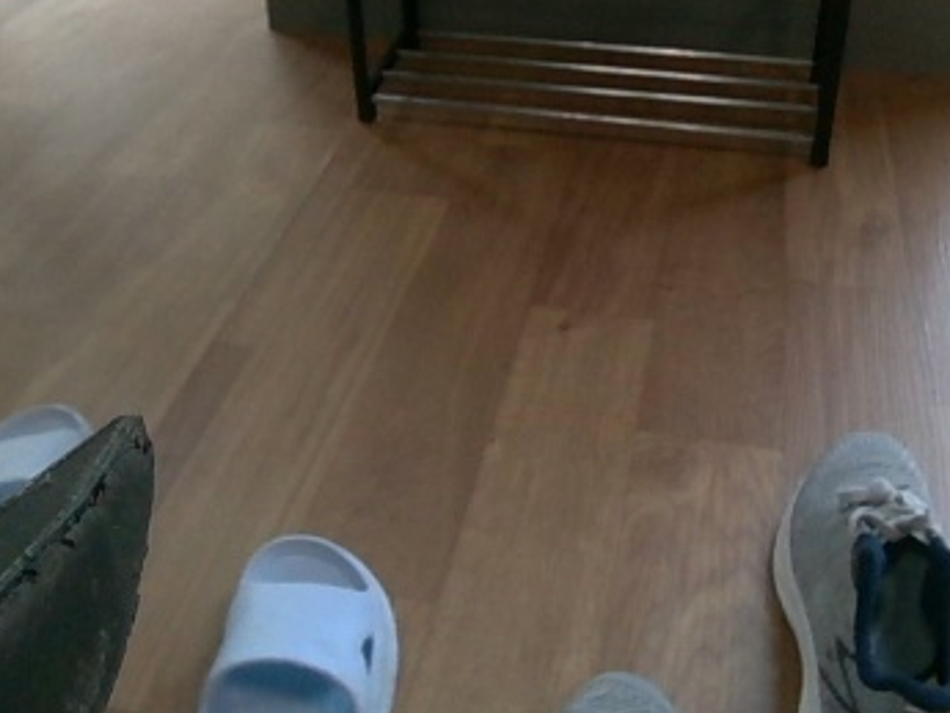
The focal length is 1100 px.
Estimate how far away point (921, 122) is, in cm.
118.3
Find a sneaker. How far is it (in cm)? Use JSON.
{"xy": [877, 664], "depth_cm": 52.1}
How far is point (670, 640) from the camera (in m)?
0.662
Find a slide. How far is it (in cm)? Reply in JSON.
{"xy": [293, 695], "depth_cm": 58.0}
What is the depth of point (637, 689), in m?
0.570
